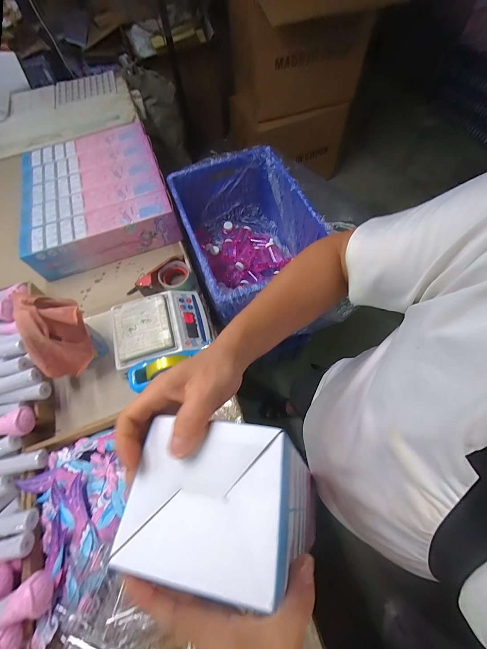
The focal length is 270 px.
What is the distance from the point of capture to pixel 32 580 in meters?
0.416

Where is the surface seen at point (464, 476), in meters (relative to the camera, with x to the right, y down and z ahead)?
(0.155, 0.107, 0.189)

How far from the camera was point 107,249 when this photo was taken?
2.561 feet

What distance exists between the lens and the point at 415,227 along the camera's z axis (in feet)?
0.757

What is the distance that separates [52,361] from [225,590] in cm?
56.9

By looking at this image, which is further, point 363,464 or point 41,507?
point 41,507

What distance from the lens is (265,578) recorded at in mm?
153

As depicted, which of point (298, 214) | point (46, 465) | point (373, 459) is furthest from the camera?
point (298, 214)

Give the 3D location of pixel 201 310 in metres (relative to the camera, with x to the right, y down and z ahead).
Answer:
(-0.111, -0.038, 0.714)

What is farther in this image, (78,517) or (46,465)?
(46,465)

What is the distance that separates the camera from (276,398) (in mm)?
1281

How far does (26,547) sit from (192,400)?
1.762 feet

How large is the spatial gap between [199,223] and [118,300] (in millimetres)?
437

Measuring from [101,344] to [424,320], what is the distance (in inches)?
26.72

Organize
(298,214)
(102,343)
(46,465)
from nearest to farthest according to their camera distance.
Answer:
(46,465)
(102,343)
(298,214)

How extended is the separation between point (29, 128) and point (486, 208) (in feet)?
6.022

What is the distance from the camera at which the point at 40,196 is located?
81.2cm

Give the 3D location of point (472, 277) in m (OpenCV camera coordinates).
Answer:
(0.150, -0.031, 0.177)

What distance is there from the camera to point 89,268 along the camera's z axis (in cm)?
80.9

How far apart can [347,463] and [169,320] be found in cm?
48.3

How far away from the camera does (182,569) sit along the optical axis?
0.540 ft

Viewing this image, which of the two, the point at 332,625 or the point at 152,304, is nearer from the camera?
the point at 152,304

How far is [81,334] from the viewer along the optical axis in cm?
56.9
